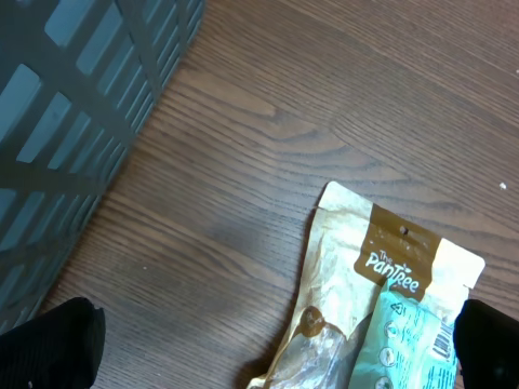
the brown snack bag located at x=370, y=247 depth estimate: 28.1 centimeters
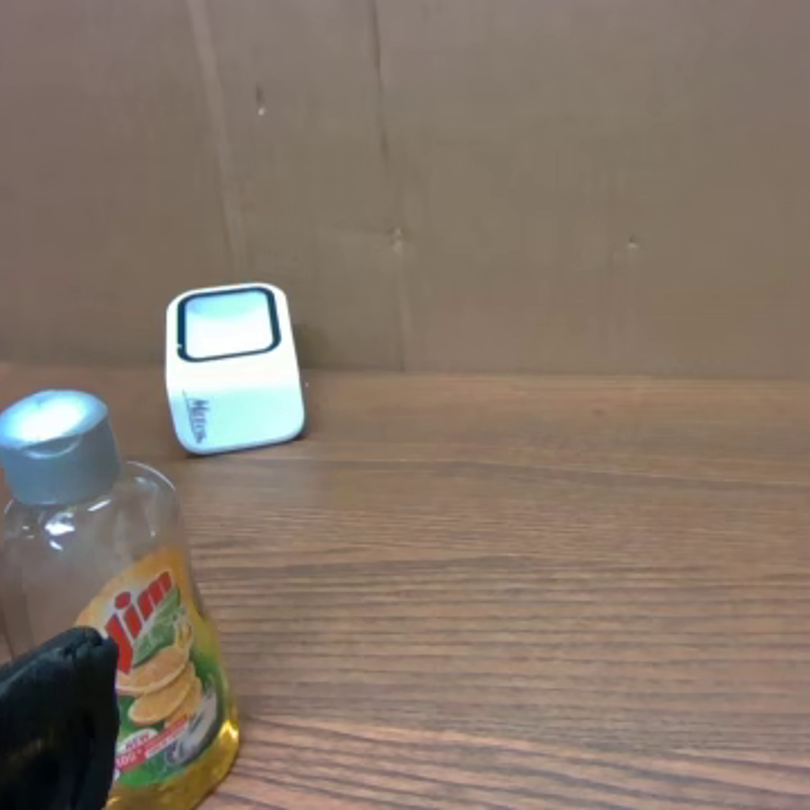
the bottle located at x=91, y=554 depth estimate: 22.6 centimeters
